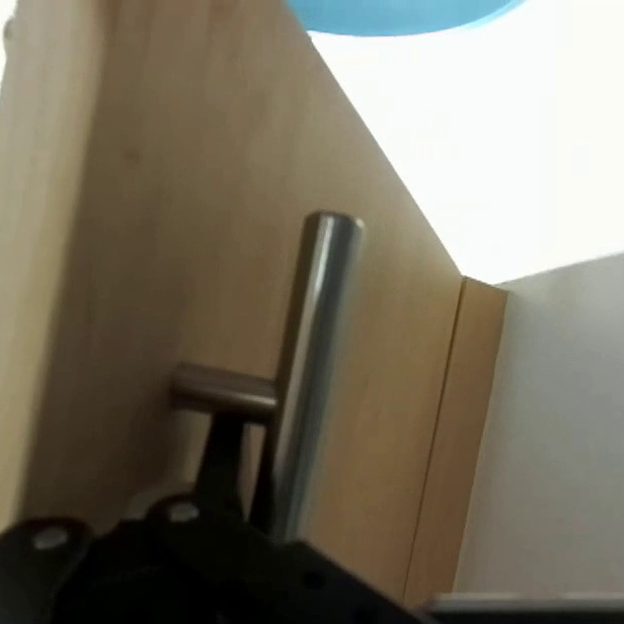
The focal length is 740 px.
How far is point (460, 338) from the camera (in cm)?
50.2
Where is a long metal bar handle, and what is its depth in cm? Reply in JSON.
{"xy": [333, 230], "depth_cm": 14.6}
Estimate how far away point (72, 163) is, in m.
0.12
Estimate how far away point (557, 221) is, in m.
0.53
